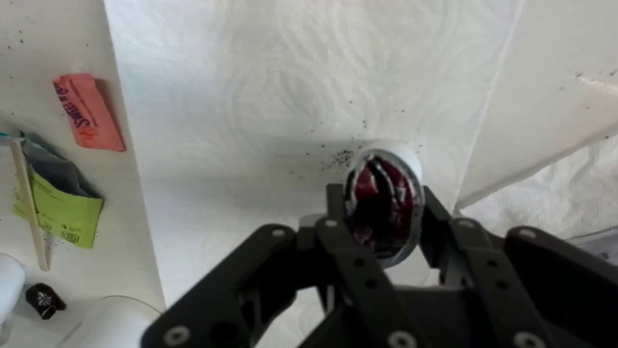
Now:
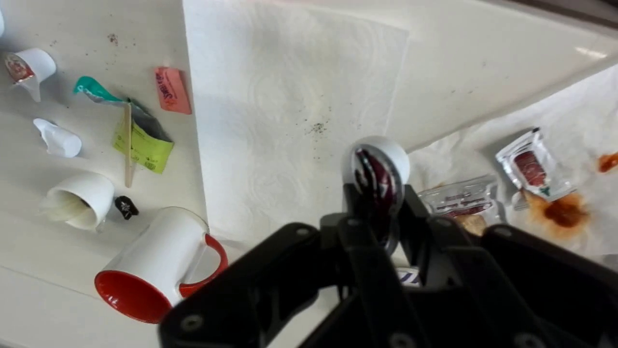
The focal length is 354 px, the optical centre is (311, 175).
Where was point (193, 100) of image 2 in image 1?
[130, 125]
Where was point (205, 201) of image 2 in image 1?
[163, 285]
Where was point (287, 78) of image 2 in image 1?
[290, 74]
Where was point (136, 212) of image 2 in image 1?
[62, 306]
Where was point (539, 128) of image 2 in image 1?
out of view
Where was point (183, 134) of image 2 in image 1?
[117, 184]
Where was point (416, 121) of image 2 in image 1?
[515, 135]
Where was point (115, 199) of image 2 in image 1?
[26, 289]
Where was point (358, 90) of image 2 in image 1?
[414, 86]
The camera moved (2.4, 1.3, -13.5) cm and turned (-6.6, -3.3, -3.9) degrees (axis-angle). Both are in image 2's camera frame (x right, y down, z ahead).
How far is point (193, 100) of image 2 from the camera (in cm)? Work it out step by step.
In image 1: (130, 125)
Lens distortion: small
Corrected for the turn = (130, 125) rotated by (6.6, 3.3, 3.9) degrees = (156, 73)
Parallax in x = 156 - 193 = -37 px
Pixels from centre = 156 - 311 = -155 px
Depth = (focal length * move right - pixels from centre * move ahead) / parallax = (354 * 2.4 - (-155) * (-13.5)) / (-37) = (849.6 - 2092.5) / (-37) = -1242.9 / (-37) = 33.6 cm
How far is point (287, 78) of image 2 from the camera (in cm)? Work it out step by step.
In image 1: (290, 74)
Lens distortion: small
Corrected for the turn = (290, 74) rotated by (6.6, 3.3, 3.9) degrees = (319, 28)
Parallax in y = 28 - 78 = -50 px
Pixels from centre = 28 - 175 = -147 px
Depth = (focal length * move down - pixels from centre * move ahead) / parallax = (354 * 1.3 - (-147) * (-13.5)) / (-50) = (460.2 - 1984.5) / (-50) = -1524.3 / (-50) = 30.5 cm
